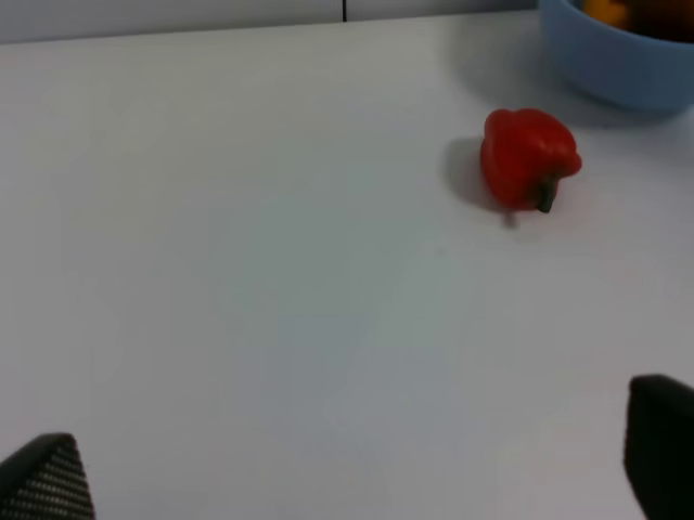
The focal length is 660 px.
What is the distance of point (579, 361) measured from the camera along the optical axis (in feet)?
1.361

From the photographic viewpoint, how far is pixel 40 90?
1.967 ft

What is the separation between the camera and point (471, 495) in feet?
1.176

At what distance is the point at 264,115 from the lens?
578mm

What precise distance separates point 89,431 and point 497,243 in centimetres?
29.6

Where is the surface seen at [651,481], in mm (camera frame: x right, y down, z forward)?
(51, 37, 111)

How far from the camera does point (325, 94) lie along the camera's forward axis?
1.961 feet

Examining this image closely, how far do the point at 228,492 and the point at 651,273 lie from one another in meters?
0.316

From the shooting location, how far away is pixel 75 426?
0.386 metres

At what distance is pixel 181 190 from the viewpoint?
51.5cm

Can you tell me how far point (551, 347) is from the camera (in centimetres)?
42.1

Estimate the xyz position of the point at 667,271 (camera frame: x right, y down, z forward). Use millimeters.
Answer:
(224, 10, 463)

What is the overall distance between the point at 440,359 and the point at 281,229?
0.156m

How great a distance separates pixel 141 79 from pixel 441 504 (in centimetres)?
46.0

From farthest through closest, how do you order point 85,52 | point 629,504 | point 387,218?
1. point 85,52
2. point 387,218
3. point 629,504

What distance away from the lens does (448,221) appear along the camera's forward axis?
0.493 meters

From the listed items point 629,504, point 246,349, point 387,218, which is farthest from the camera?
point 387,218

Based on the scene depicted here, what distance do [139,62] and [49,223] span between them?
21.4cm

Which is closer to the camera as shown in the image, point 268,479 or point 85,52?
point 268,479

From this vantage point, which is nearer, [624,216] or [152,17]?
[624,216]

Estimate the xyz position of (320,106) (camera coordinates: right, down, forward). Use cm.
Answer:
(-2.3, -13.3, 58.5)

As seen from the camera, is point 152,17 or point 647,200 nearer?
point 647,200

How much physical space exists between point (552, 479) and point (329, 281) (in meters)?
0.187
